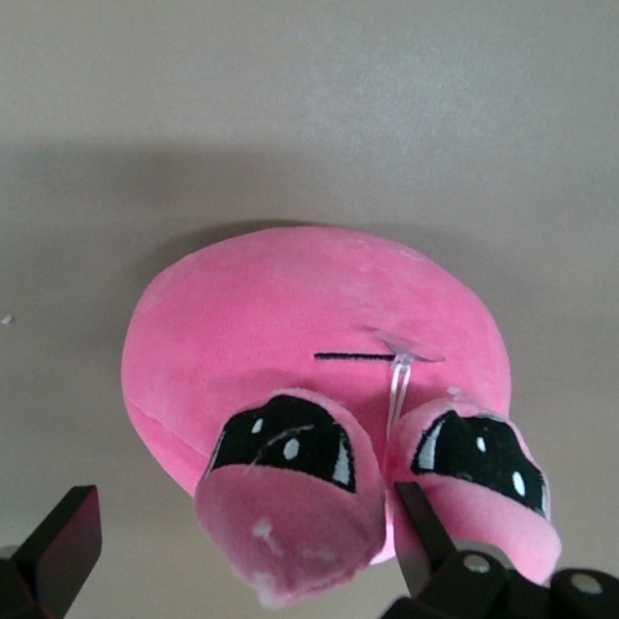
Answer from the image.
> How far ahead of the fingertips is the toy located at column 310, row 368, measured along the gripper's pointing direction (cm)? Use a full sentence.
Looking down the gripper's axis, the fingertips are behind the toy located at column 310, row 368 by 1.4 centimetres.
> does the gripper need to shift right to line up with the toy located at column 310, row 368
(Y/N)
Y
